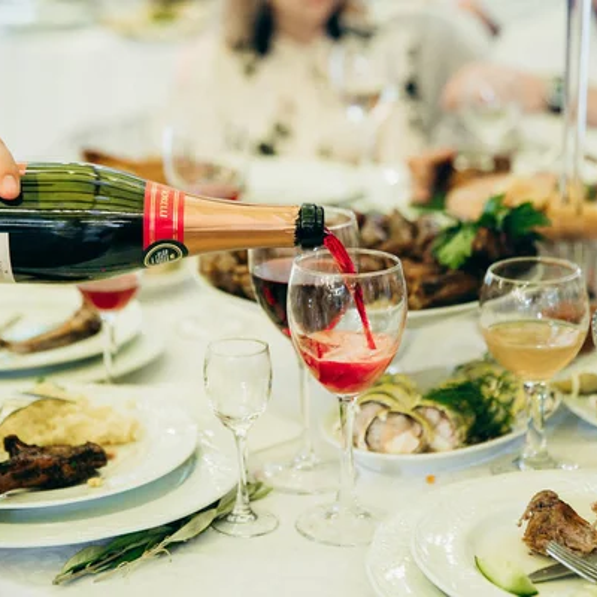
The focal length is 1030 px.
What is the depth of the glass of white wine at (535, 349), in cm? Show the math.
Opposite edges: (534, 256), (534, 468)
True size ≈ 22.2 cm
Size in the image = 468 - 256 = 212 px
Depth = focal length · true size / size in the image = 1030 · 22.2 / 212 = 107.9 cm
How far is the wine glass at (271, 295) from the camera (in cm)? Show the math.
Opposite edges: (326, 207), (325, 491)
True size ≈ 31.8 cm
Size in the image = √((326 - 325)² + (491 - 207)²) = 284 px
Depth = focal length · true size / size in the image = 1030 · 31.8 / 284 = 115.3 cm
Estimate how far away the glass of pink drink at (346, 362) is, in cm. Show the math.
Opposite edges: (348, 250), (346, 545)
True size ≈ 27.8 cm
Size in the image = √((348 - 346)² + (545 - 250)²) = 295 px
Depth = focal length · true size / size in the image = 1030 · 27.8 / 295 = 97.1 cm
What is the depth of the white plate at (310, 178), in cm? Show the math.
Opposite edges: (245, 178), (364, 185)
True size ≈ 25.3 cm
Size in the image = √((364 - 245)² + (185 - 178)²) = 119 px
Depth = focal length · true size / size in the image = 1030 · 25.3 / 119 = 219.0 cm
